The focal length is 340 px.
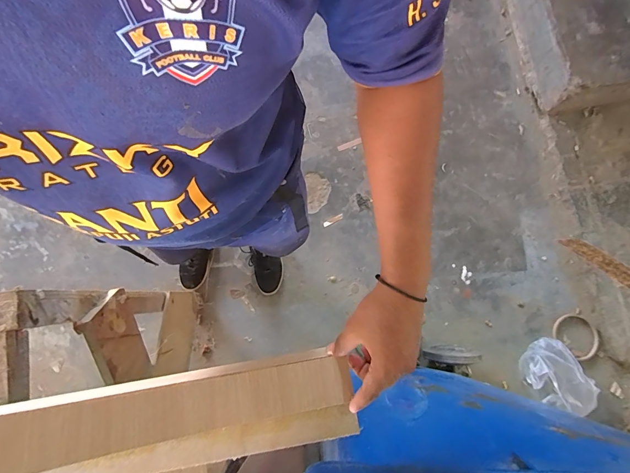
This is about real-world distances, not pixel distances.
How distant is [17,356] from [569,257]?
162.7 centimetres

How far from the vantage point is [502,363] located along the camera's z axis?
3.994 ft

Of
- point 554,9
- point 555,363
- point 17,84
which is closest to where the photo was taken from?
point 17,84

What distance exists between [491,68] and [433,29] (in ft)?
4.658

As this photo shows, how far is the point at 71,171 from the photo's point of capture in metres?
0.250

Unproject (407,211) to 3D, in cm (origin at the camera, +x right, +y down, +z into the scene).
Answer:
(8.9, -2.4, 32.9)

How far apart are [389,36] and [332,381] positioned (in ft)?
1.113

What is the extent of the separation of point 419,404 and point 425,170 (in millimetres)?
783

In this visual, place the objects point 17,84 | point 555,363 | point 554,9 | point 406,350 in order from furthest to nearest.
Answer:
point 554,9 > point 555,363 > point 406,350 > point 17,84

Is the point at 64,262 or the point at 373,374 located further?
the point at 64,262

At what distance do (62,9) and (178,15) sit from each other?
4.7 centimetres

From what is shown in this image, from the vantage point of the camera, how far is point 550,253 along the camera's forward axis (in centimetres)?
129.2

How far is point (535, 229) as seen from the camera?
128.9cm

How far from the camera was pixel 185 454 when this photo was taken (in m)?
0.373

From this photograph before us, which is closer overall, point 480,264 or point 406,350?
point 406,350

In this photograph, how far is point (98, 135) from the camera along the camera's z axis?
205 millimetres

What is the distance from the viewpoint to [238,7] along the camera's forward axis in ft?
0.561

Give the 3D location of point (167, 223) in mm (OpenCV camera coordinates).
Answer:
(-139, -12, 323)

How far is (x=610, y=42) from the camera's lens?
1226 millimetres

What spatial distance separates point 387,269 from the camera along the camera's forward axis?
1.108 ft

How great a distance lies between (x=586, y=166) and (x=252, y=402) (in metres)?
1.491

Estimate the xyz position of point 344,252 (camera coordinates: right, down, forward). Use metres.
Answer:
(0.112, 0.062, 1.314)

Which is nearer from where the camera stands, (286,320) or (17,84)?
(17,84)
